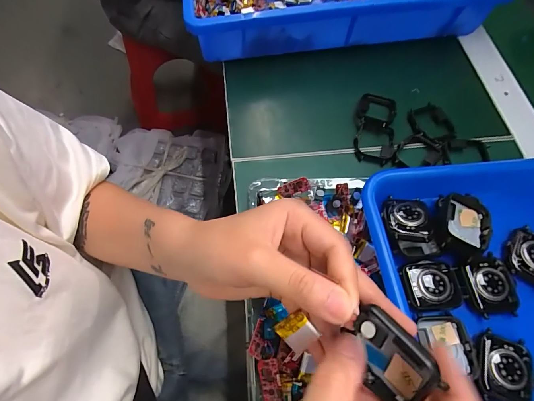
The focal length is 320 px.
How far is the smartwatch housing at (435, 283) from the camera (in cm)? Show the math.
Opposite edges: (403, 286), (459, 286)
Actual size: about 4.3 cm
Apparent size = 459 - 403 = 56 px
Distance from the camera = focal length * actual size / apparent size = 320 * 4.3 / 56 = 24.6 cm
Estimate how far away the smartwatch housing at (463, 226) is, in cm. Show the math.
Opposite edges: (461, 194), (461, 258)
Actual size: about 5.1 cm
Apparent size = 258 - 194 = 64 px
Distance from the camera = focal length * actual size / apparent size = 320 * 5.1 / 64 = 25.5 cm
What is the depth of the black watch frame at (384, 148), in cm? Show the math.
Opposite edges: (381, 128), (381, 167)
Actual size: about 4.0 cm
Apparent size = 167 - 128 = 39 px
Distance from the camera = focal length * actual size / apparent size = 320 * 4.0 / 39 = 32.8 cm
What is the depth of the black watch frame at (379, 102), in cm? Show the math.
Opposite edges: (354, 113), (396, 112)
Actual size: about 4.5 cm
Apparent size = sqrt((396 - 354)^2 + (113 - 112)^2) = 42 px
Distance from the camera = focal length * actual size / apparent size = 320 * 4.5 / 42 = 34.3 cm
